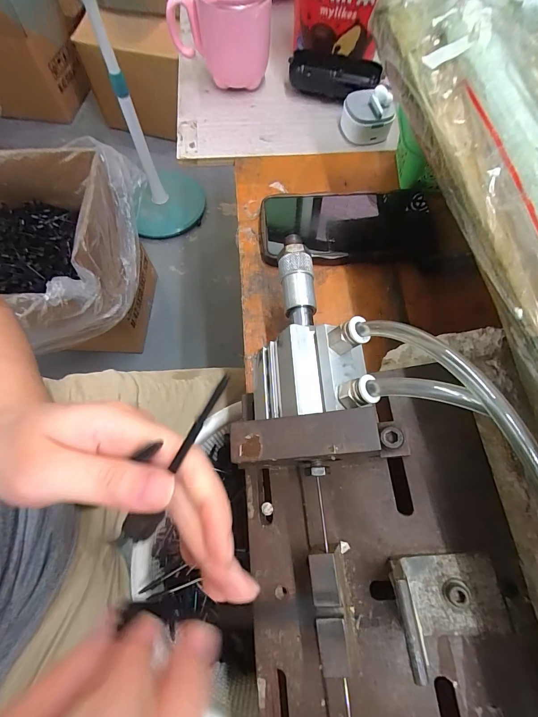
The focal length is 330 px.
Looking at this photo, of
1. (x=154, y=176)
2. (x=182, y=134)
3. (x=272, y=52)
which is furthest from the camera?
(x=154, y=176)

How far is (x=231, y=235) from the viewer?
119.1cm

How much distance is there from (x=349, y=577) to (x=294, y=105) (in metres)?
0.49

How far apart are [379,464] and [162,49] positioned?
4.875 feet

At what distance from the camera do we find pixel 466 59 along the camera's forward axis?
0.613 feet

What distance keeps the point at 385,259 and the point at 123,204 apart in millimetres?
716

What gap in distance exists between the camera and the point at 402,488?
0.644ft

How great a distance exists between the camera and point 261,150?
0.37 meters

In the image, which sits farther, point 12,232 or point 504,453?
point 12,232

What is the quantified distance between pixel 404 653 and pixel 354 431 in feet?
0.41

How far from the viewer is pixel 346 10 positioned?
35.1 cm

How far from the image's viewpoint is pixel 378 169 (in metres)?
0.36

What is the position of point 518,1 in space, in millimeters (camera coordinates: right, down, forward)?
(151, -217, 199)

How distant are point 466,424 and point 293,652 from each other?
0.16m

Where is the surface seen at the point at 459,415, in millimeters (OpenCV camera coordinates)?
(114, 35, 198)

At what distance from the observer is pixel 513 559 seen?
16.9 cm

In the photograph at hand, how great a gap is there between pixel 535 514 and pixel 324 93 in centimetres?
47.7

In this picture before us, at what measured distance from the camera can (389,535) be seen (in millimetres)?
189

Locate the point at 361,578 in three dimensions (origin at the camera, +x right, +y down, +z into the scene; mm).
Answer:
(52, 125, 187)

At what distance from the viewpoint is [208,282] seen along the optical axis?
117.4 cm

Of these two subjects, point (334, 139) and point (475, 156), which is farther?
point (334, 139)

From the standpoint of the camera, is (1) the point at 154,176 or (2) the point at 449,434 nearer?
(2) the point at 449,434

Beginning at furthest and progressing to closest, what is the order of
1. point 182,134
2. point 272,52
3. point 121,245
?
point 121,245 → point 272,52 → point 182,134
